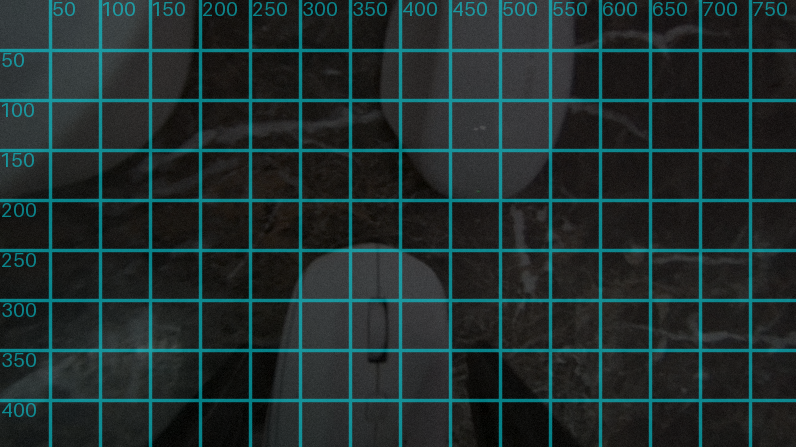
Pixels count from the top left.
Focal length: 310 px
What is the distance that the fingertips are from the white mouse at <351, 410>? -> approx. 1.2 centimeters
